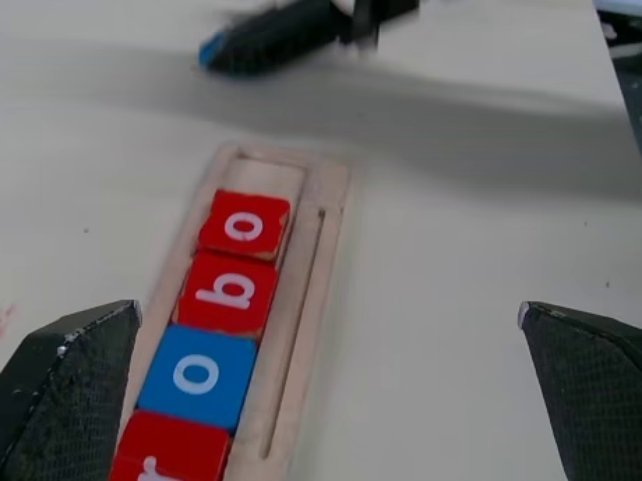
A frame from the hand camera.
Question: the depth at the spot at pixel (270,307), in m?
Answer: 0.188 metres

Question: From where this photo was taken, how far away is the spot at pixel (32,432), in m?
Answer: 0.059 metres

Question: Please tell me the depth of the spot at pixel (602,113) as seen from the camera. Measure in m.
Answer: 0.296 metres

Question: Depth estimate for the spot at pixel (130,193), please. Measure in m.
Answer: 0.219 metres

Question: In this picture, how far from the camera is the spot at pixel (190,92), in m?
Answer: 0.264 metres

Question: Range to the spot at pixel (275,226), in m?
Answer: 0.207 metres

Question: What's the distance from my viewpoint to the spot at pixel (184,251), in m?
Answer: 0.202 metres

